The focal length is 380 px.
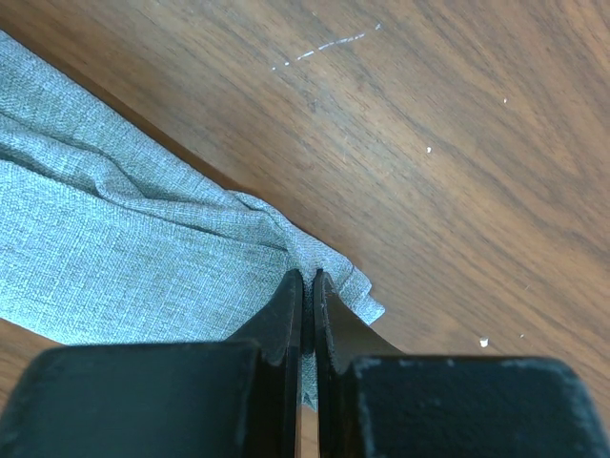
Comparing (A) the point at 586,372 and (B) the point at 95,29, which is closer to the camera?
(B) the point at 95,29

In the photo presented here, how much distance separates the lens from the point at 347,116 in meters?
0.15

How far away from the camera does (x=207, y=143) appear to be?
0.482ft

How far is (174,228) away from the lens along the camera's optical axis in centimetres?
13.8

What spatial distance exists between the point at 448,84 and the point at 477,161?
3.5 cm

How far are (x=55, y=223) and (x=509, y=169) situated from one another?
0.599ft

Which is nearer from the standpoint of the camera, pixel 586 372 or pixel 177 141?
pixel 177 141

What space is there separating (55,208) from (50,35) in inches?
2.39

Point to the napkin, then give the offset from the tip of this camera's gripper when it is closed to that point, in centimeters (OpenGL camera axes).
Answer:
[124, 258], offset (-6.8, 0.9, 1.2)

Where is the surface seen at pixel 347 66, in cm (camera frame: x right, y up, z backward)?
(1.3, 6.5, -14.5)

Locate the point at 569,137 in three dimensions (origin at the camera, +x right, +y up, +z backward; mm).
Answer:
(114, 43, -165)

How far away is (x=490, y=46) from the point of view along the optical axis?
14.9 cm

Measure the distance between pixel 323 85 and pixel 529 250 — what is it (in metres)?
0.12

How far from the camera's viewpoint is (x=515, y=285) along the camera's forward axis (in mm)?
185

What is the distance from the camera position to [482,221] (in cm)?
17.2

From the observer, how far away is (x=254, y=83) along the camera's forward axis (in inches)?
5.61

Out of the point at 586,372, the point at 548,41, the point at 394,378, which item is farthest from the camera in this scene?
the point at 586,372

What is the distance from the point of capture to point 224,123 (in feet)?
0.48
